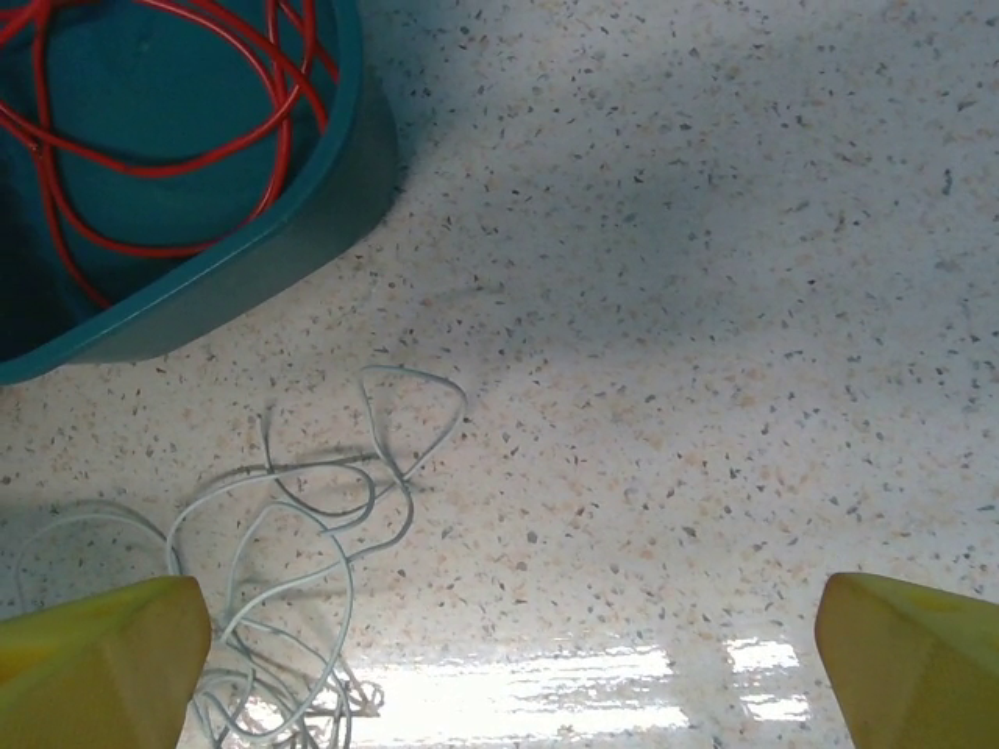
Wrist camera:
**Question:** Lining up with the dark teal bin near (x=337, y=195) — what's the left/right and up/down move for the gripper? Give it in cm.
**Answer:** left by 5, up by 4

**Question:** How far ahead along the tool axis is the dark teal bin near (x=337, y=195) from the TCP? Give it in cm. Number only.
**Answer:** 10

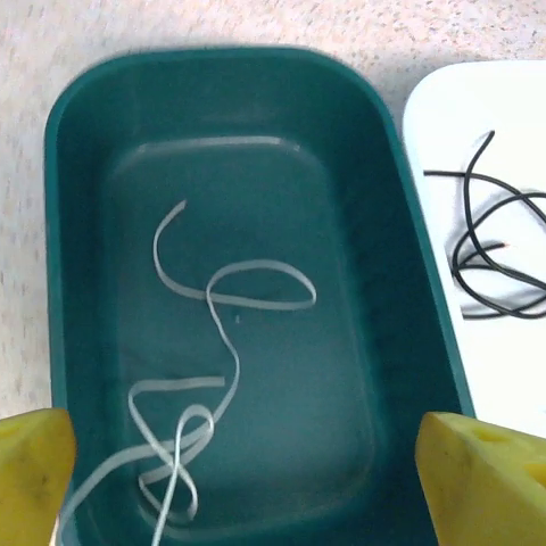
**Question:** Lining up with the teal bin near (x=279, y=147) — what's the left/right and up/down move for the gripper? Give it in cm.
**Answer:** right by 2, up by 2

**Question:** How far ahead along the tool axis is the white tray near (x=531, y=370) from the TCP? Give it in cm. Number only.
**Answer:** 14

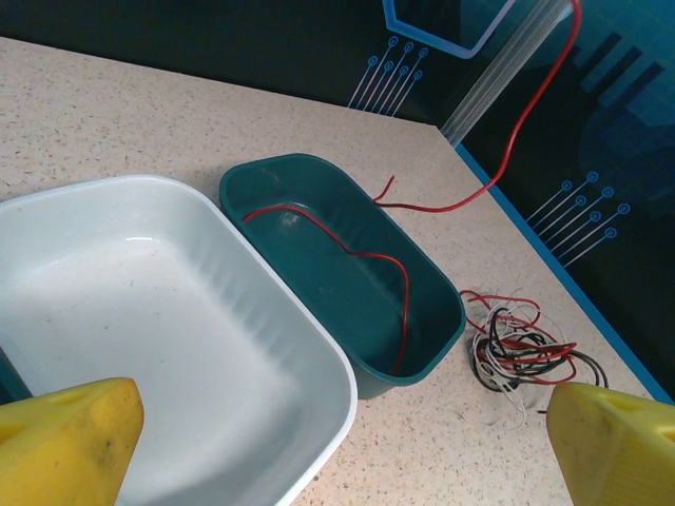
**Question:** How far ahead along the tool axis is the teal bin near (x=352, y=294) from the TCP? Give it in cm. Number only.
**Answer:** 29

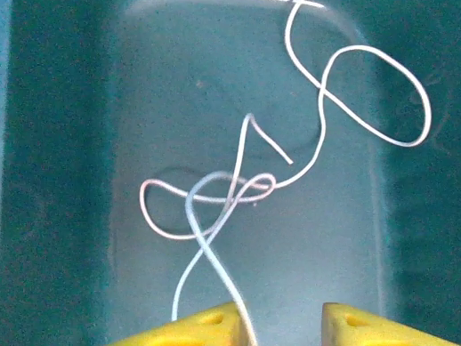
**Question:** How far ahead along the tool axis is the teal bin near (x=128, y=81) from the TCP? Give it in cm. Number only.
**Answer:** 10

